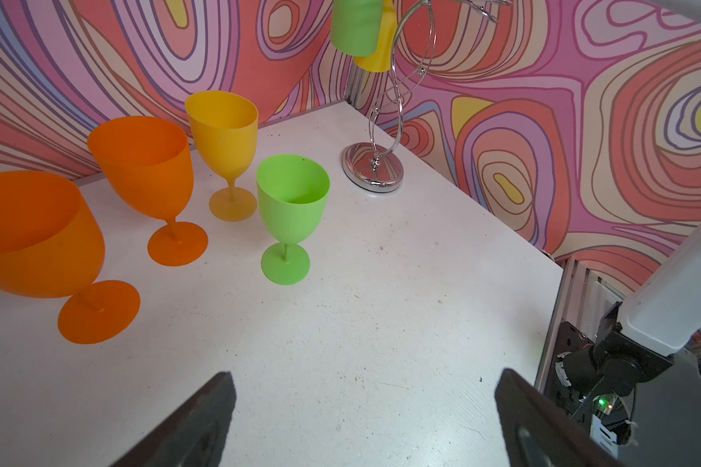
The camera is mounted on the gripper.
Input: Would moving the gripper right in the camera's view bring it closer to the orange goblet at (138, 147)?
Output: no
Input: From the camera's view, to which side is the yellow goblet at (221, 114) displaced from the gripper, right or left?
Output: left
Input: In the unaltered camera image, is the yellow goblet at (221, 114) to the right or left of the gripper?
Output: left
